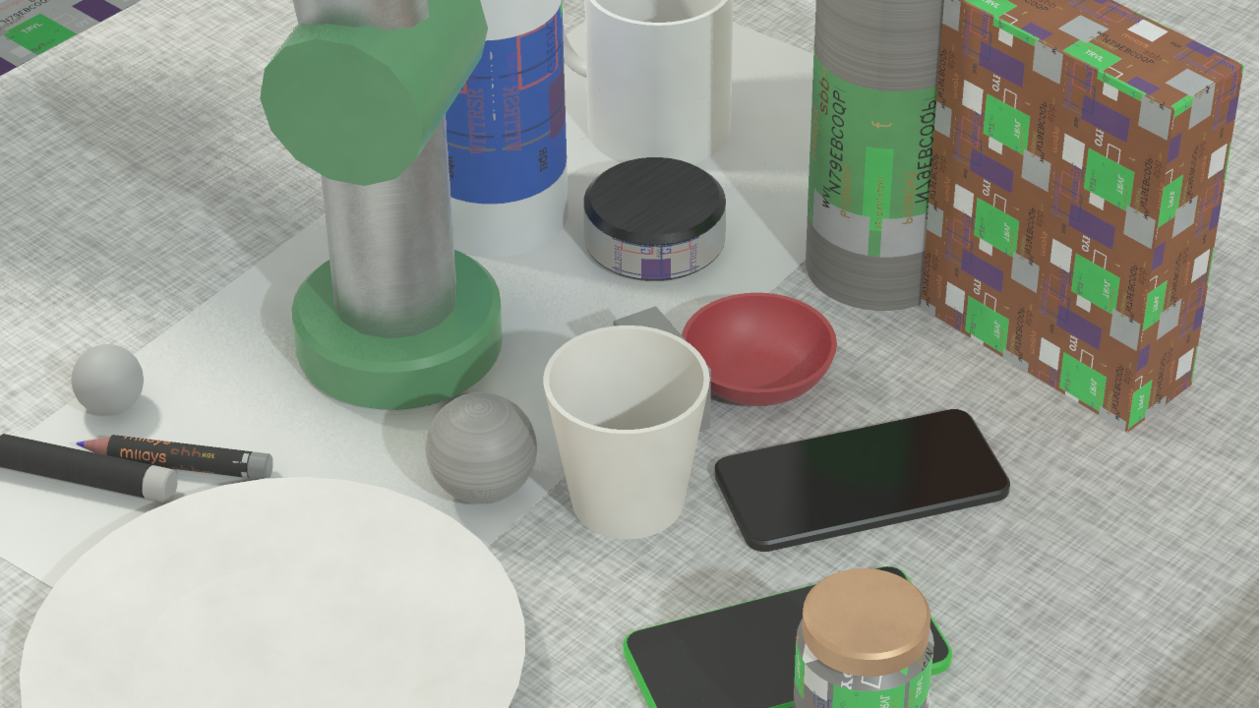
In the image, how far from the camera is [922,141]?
1509 millimetres

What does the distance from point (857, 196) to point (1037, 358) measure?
0.448ft

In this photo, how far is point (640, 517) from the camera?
1.429 metres

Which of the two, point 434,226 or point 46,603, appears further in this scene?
point 434,226

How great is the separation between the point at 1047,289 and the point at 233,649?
48.4cm

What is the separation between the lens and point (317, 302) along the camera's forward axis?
154.0 cm

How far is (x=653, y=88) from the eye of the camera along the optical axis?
165.4cm

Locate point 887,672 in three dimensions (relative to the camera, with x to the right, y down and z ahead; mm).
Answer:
(117, 145, 1232)

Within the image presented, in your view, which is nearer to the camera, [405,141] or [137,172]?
[405,141]

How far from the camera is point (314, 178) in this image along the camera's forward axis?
169.1 centimetres

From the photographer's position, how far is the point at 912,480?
146.2cm

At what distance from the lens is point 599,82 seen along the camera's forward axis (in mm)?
1674

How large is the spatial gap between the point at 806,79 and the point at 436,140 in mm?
390

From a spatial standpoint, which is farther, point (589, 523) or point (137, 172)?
point (137, 172)

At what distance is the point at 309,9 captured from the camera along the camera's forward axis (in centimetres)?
138.8

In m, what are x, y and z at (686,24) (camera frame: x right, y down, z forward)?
(0.034, -0.198, 1.627)

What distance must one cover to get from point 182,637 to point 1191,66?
23.34 inches
